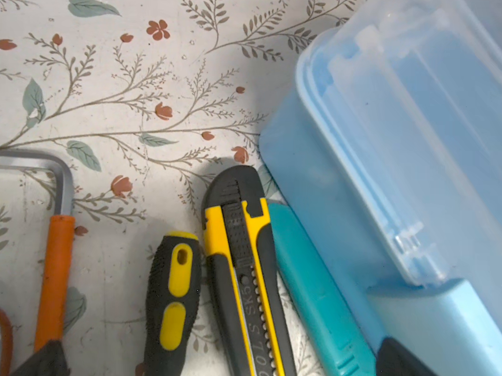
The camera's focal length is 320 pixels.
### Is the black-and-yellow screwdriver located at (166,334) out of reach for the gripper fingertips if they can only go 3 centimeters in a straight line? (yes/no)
Yes

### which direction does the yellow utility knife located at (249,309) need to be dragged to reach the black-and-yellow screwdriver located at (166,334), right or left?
Left

